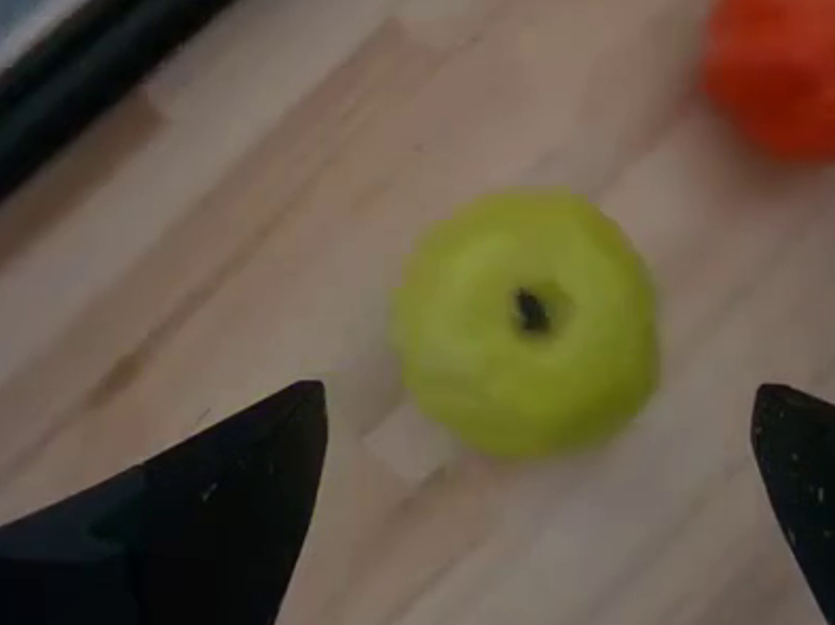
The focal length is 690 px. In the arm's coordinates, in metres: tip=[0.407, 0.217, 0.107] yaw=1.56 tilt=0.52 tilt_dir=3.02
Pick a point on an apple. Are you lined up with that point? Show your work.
Apple: at (525, 322)
Spot straight below the gripper: (520, 420)
Gap right in the picture ≈ 0.001 m
Gap up in the picture ≈ 0.023 m
Picture right, in the arm's axes = (cos(yaw), sin(yaw)) = (cos(1.56), sin(1.56)) = (0.011, 1.000)
Picture up, in the arm's axes = (-sin(yaw), cos(yaw)) = (-1.000, 0.011)
Move = gap right × picture right + gap up × picture up = 0.001 × (0.011, 1.000) + 0.023 × (-1.000, 0.011) = (-0.023, 0.001) m
Target = tip + move = (0.407, 0.217) + (-0.023, 0.001) = (0.384, 0.218) m
Length of the move = √((-0.023)² + 0.001²) = 0.023 m
Lined up (within 0.02 m)? 0.023 ≥ 0.02, so no
